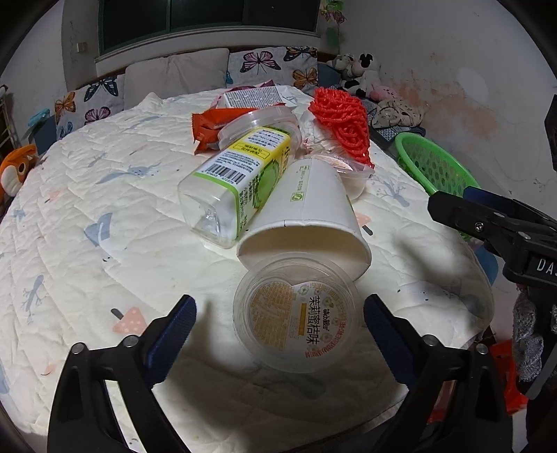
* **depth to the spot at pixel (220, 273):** 151 millimetres.
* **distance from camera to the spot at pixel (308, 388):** 106 millimetres.
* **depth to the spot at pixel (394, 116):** 814 millimetres.
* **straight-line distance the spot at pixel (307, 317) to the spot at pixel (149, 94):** 623 millimetres.
